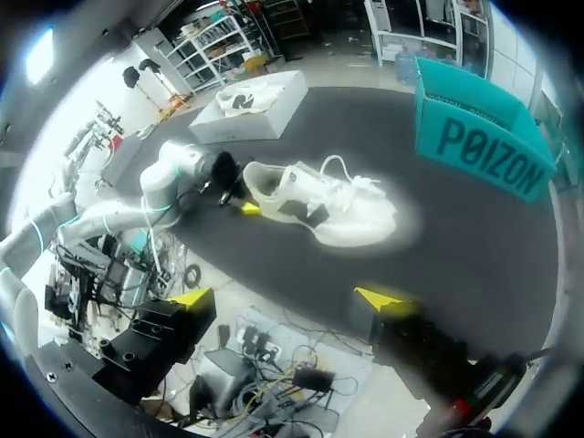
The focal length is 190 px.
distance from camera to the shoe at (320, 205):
0.303 m
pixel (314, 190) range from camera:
0.300 m
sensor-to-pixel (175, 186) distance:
0.460 m
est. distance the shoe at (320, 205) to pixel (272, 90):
0.524 m
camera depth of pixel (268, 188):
0.393 m
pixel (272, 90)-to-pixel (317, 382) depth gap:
0.137 m
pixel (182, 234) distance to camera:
0.512 m
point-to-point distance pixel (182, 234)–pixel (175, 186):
0.143 m
